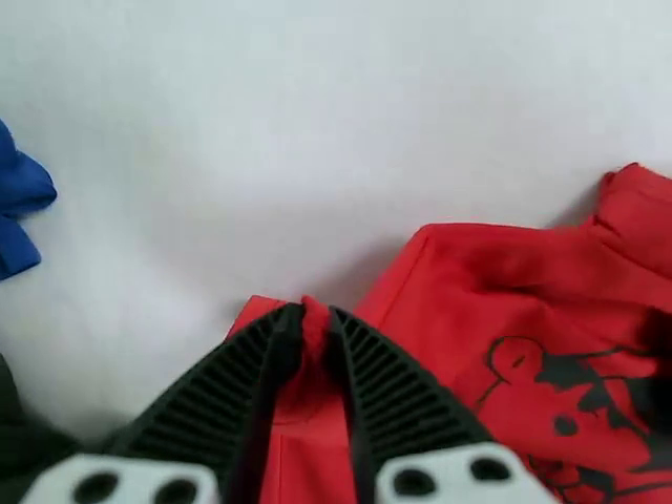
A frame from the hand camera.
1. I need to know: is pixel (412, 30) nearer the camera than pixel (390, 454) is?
No.
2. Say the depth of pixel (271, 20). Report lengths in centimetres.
The depth is 21.4cm.
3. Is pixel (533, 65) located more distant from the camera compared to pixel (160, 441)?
Yes.
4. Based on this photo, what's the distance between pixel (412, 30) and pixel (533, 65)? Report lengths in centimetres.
About 5.8cm apart.
